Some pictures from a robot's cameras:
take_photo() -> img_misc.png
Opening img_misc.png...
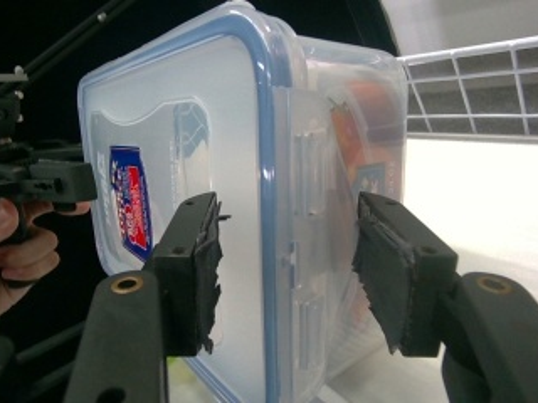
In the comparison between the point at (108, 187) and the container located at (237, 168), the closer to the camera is the container located at (237, 168).
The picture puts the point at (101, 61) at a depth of 111.6 cm.
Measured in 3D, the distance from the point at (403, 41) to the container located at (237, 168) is 184.6 cm.
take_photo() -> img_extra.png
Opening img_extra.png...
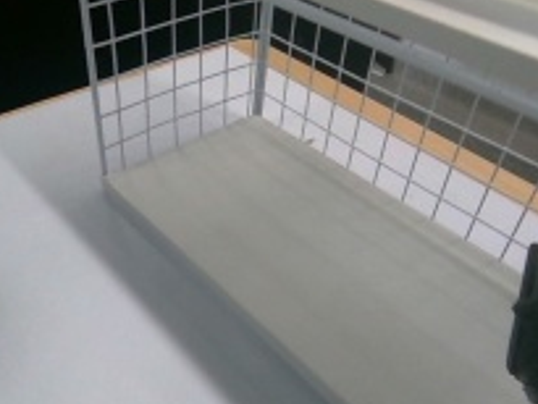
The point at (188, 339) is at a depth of 32.3 cm.
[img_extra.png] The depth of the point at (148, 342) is 32.0 cm.
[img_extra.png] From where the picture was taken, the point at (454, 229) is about 42.4 cm away.
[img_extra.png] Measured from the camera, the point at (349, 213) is 39.8 cm away.
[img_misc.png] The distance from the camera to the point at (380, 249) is 8.7 cm.
